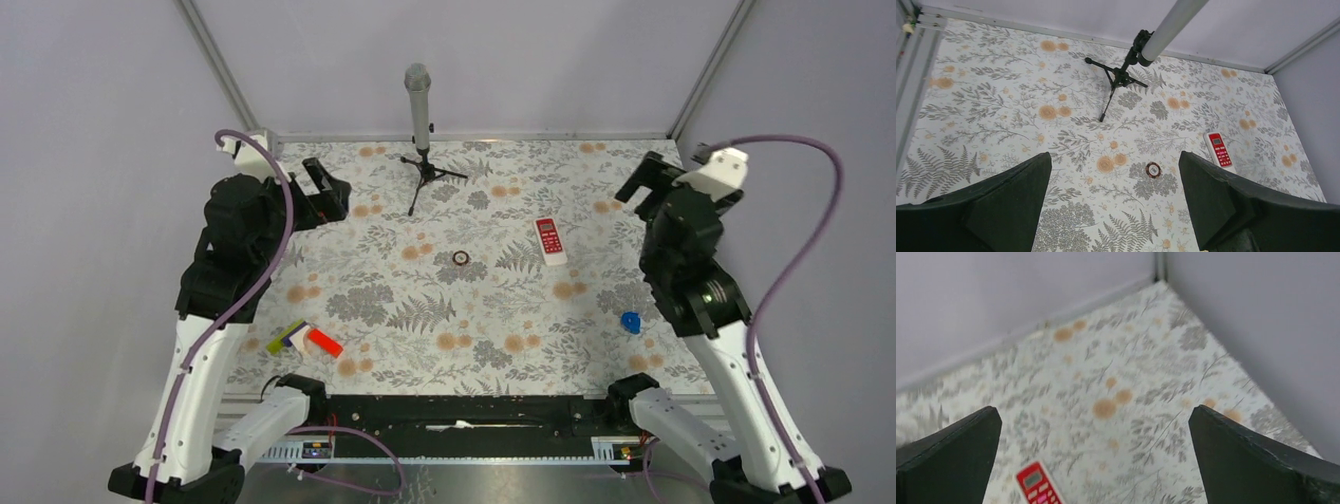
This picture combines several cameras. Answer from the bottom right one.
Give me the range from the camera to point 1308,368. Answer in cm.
48.1cm
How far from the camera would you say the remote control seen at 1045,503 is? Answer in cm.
48.8cm
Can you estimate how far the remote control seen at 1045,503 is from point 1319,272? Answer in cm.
46.2cm
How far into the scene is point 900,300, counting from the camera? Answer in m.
0.554m
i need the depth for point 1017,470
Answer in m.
0.535m
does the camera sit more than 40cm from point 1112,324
yep
